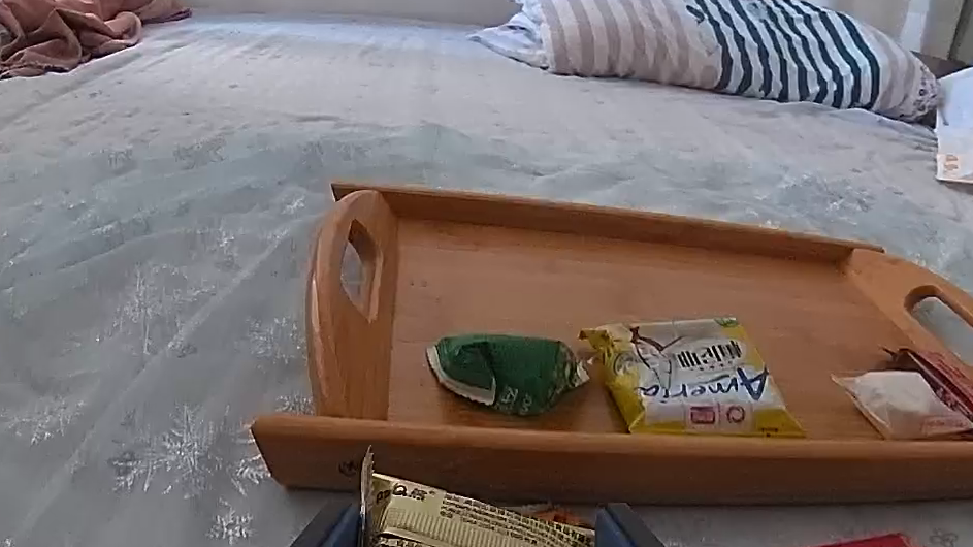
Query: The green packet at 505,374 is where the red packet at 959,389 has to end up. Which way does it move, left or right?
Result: Left.
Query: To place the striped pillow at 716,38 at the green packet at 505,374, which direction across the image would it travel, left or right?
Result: Left.
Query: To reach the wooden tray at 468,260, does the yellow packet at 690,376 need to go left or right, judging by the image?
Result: Left.
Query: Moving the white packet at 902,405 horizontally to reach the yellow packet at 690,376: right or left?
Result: Left.
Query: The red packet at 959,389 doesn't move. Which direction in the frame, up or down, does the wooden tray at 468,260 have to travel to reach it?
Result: Down.
